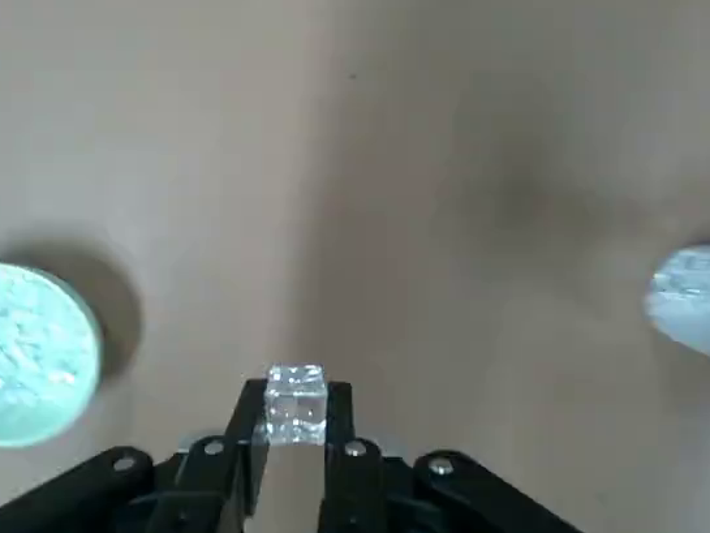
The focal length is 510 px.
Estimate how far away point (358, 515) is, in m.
0.080
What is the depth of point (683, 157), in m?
0.435
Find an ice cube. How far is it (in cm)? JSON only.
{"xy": [295, 400], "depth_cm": 13.1}
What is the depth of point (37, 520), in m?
0.086
